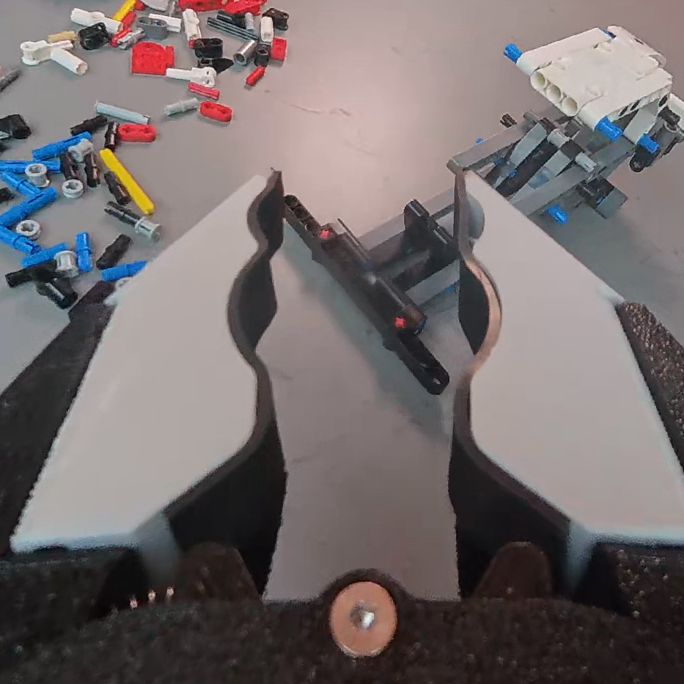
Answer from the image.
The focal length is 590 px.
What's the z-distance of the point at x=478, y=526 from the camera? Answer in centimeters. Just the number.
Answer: 8.2
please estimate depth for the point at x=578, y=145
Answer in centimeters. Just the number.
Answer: 23.6
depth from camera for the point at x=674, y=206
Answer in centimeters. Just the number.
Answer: 31.4
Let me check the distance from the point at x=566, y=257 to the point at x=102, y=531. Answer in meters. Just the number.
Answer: 0.081
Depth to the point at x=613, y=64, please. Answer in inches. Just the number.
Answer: 8.3
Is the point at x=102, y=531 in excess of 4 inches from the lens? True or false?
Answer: False.
